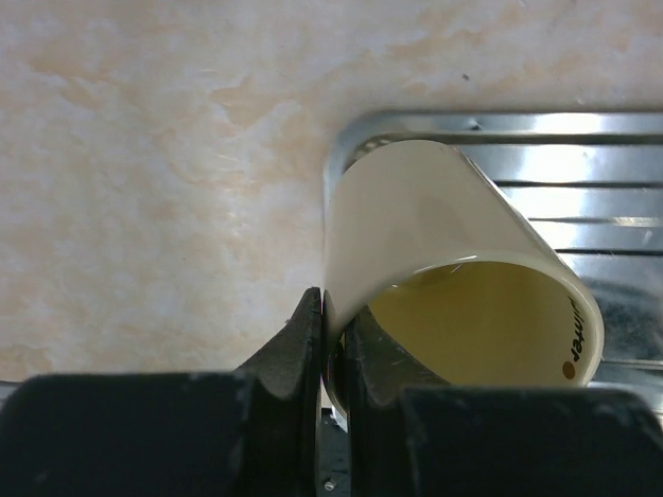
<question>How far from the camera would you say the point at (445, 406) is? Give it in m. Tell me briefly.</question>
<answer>From the viewpoint of this photo, the point at (445, 406) is 0.034 meters away.</answer>
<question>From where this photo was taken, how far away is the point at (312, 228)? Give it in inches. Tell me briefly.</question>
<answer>Along the camera's viewing axis, the point at (312, 228) is 11.2 inches out.</answer>
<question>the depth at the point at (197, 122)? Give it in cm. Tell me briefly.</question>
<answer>The distance between the lens and the point at (197, 122) is 26.8 centimeters.</answer>
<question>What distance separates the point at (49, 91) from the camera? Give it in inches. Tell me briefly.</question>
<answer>From the lens, the point at (49, 91) is about 10.7 inches away.</answer>
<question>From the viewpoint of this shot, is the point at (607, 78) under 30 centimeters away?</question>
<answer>Yep.</answer>
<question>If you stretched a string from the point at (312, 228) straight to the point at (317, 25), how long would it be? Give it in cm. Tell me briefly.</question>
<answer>The point at (312, 228) and the point at (317, 25) are 12.4 centimeters apart.</answer>
